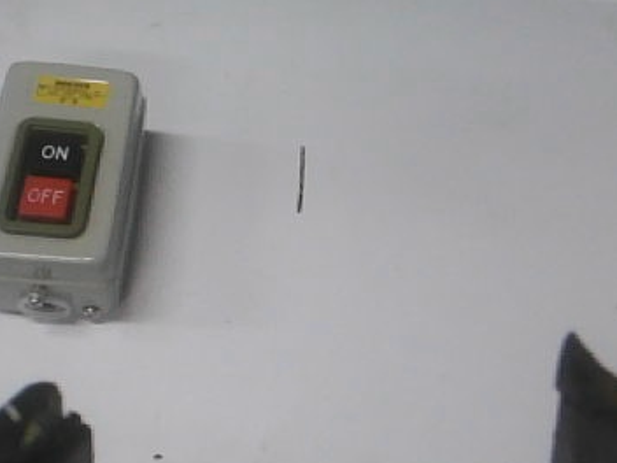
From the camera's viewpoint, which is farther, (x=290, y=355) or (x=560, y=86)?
(x=560, y=86)

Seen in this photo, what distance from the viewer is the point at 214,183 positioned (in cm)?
40.1

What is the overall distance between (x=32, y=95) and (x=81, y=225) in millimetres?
67

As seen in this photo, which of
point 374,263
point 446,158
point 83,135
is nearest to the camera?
point 83,135

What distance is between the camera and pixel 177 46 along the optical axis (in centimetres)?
43.9

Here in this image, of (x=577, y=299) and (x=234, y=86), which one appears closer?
(x=577, y=299)

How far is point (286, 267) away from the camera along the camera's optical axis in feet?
1.262

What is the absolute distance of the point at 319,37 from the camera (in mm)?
454

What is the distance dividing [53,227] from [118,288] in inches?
1.62

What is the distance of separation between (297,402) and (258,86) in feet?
0.537

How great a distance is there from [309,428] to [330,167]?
0.128m

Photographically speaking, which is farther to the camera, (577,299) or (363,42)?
(363,42)

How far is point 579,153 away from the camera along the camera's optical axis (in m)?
0.436

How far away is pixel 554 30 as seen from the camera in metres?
0.476

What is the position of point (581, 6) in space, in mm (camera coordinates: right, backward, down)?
(154, -487, -127)

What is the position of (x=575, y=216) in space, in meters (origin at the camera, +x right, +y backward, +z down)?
(0.128, -0.416, -0.007)

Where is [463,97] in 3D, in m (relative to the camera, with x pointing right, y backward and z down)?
(0.080, -0.445, -0.069)

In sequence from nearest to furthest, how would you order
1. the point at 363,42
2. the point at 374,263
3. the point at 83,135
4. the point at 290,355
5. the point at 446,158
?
1. the point at 83,135
2. the point at 290,355
3. the point at 374,263
4. the point at 446,158
5. the point at 363,42

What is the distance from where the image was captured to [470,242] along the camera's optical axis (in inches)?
15.84

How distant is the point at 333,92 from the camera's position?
0.437 metres

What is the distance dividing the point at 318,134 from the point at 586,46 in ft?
0.538

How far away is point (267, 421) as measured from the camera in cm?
34.9
